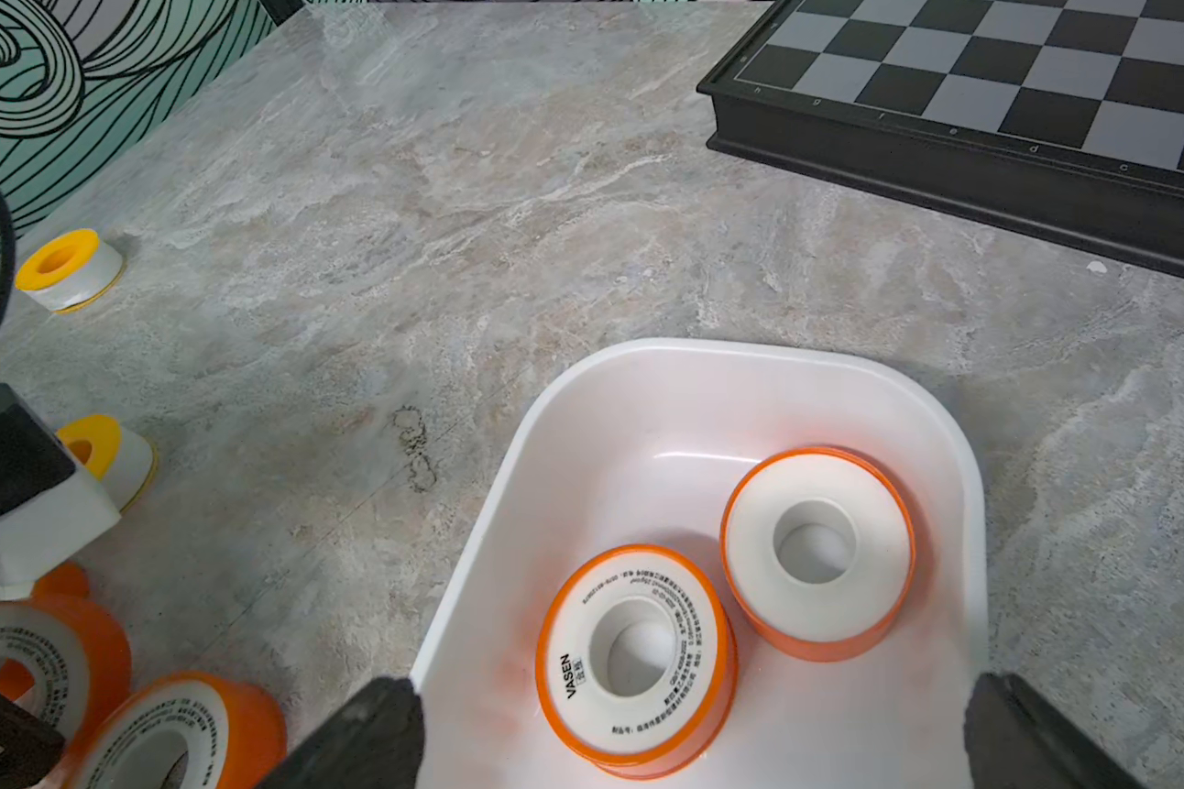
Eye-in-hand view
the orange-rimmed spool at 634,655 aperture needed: 7.2 cm
